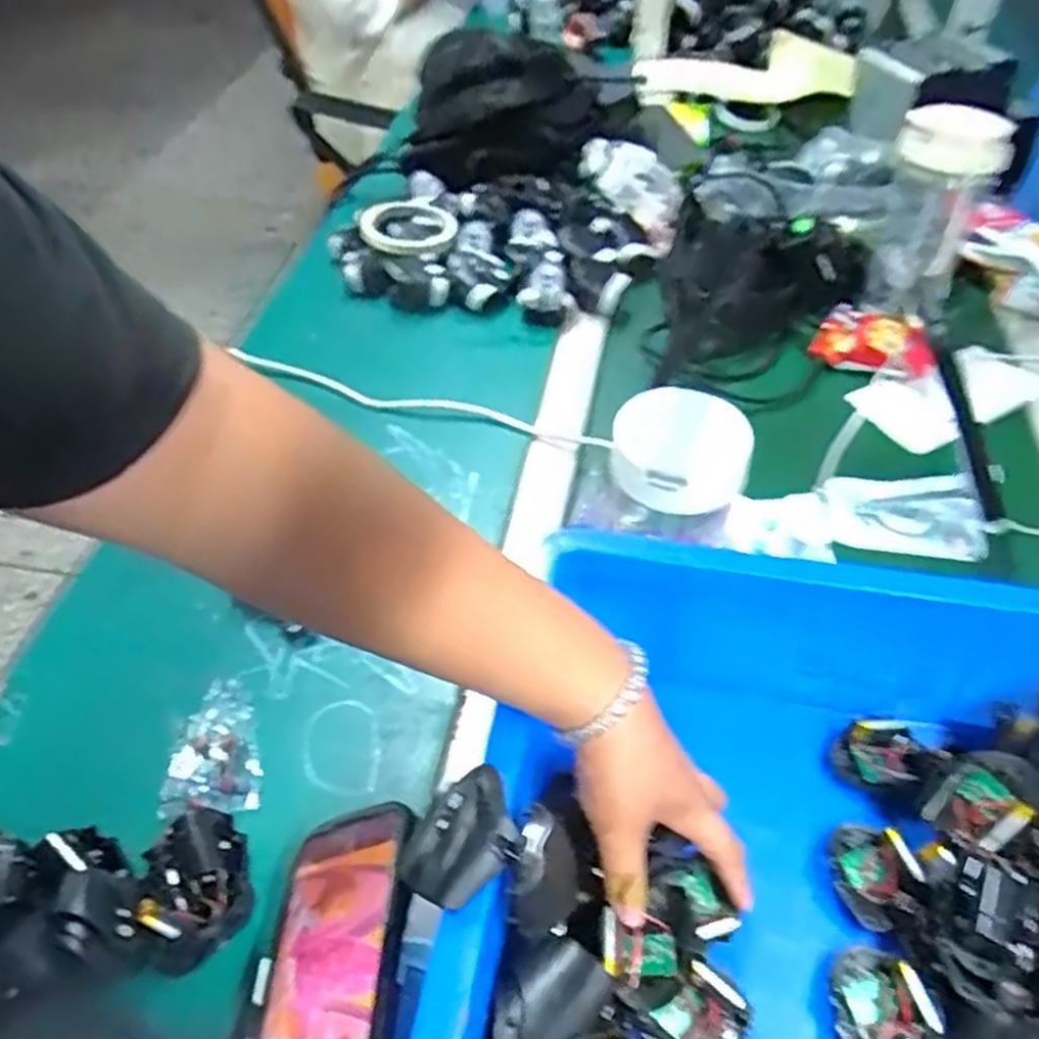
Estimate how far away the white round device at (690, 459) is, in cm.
49.4
